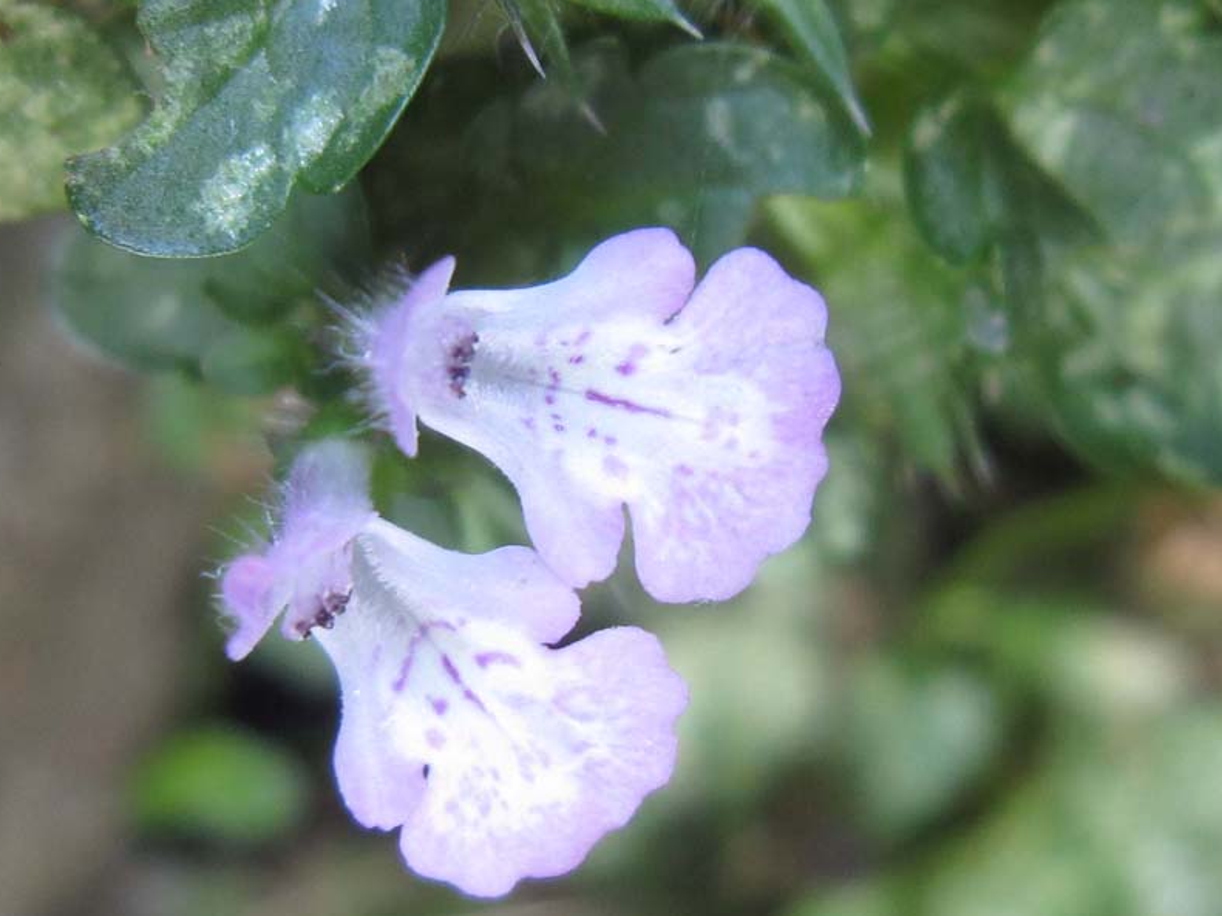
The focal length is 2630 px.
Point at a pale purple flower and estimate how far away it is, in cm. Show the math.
Pixel: (626, 405)
Opposite edges: (357, 335), (825, 456)
Size in the image = √((825 - 357)² + (456 - 335)²) = 483 px
True size ≈ 1.1 cm
Depth = focal length · true size / size in the image = 2630 · 1.1 / 483 = 6.0 cm
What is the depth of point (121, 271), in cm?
7.5
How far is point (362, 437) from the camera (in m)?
0.065
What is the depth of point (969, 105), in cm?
7.5
